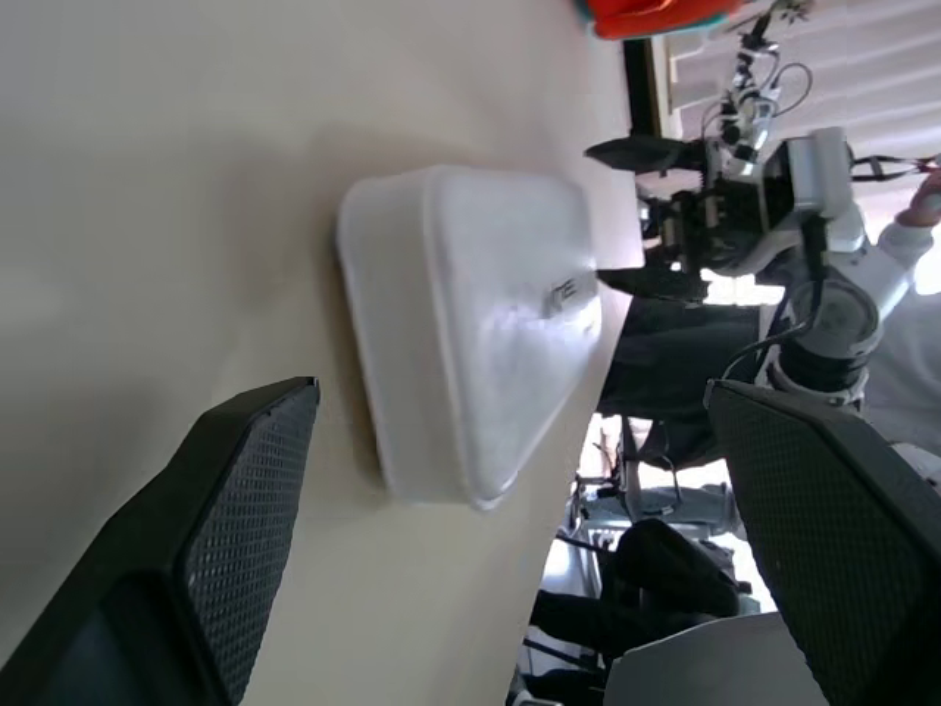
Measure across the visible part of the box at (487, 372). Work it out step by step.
Physical size ≈ 8.5 cm
Edges: (452, 166), (507, 491)
Size in pixels = √((507 - 452)² + (491 - 166)²) = 330 px
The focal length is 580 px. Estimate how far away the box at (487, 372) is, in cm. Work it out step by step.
Depth = focal length · physical size / size in pixels = 580 · 8.5 / 330 = 14.9 cm
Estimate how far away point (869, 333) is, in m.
0.391
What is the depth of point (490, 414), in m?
0.149
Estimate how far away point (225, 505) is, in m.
0.066
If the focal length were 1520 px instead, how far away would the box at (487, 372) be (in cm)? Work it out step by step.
Depth = focal length · physical size / size in pixels = 1520 · 8.5 / 330 = 39.2 cm
